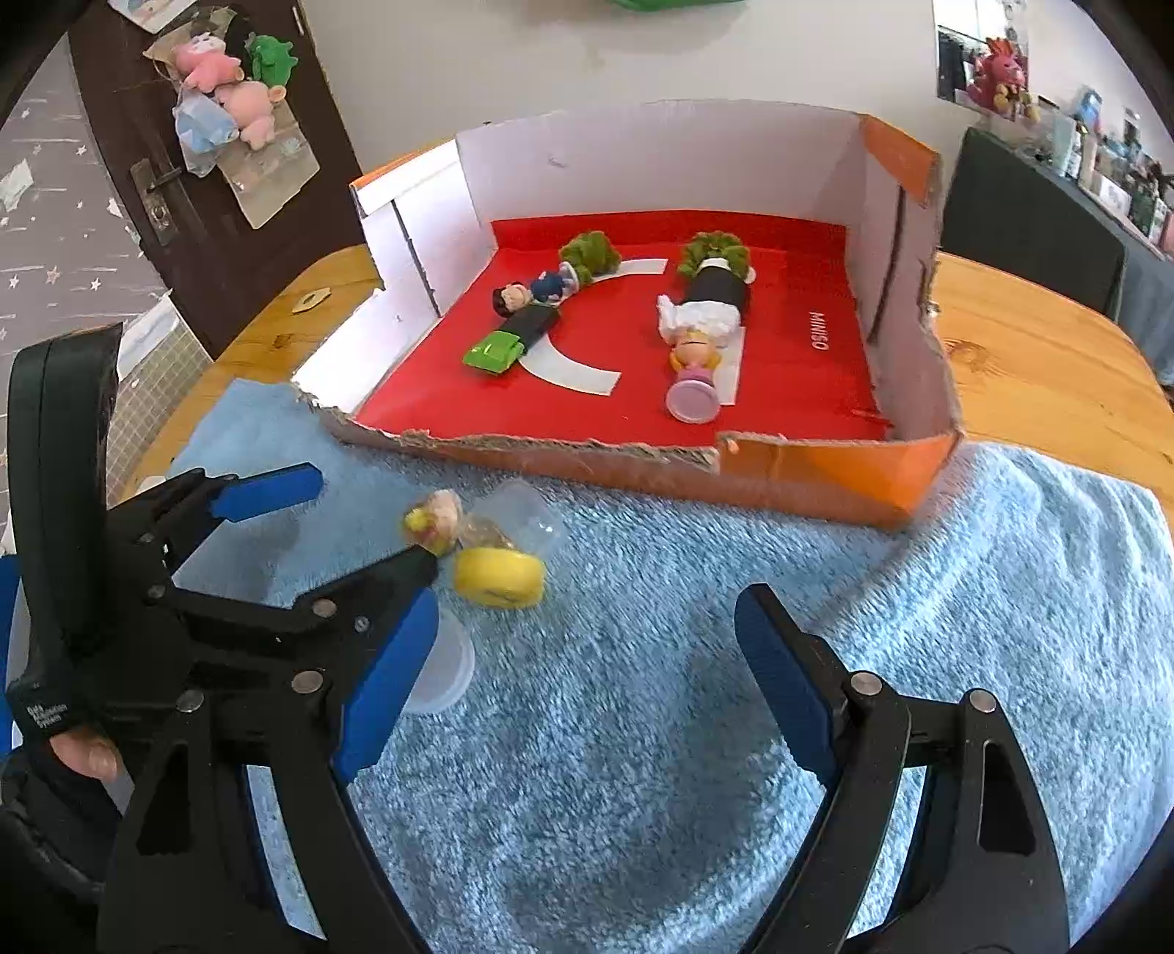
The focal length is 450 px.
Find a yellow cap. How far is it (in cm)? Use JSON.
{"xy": [486, 574], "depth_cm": 13.2}
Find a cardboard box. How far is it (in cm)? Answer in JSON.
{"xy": [438, 213], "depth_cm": 26.1}
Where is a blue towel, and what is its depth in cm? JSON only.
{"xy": [609, 793], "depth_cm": 10.7}
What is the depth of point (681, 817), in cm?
9.8
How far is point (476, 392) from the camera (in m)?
0.220
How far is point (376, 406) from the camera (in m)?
0.229
